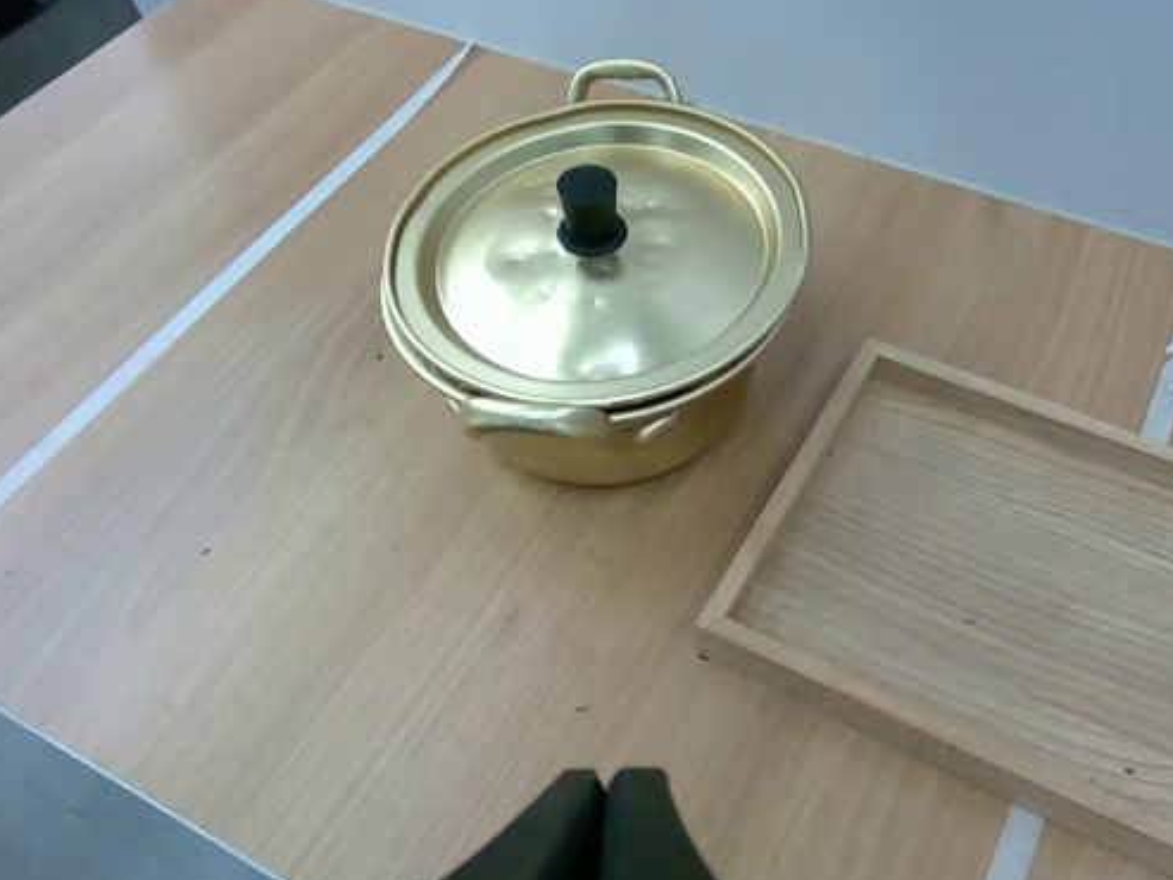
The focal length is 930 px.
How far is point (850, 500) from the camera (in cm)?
38.2
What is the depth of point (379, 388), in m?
0.43
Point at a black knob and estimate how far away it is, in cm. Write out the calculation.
Pixel: (591, 231)
Endpoints: (592, 165), (592, 255)
Size in pixels = 255 − 165 = 90 px
Real size ≈ 3.3 cm
Distance = focal length × real size ÷ size in pixels = 930 × 3.3 ÷ 90 = 34.1 cm
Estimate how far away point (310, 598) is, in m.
0.37
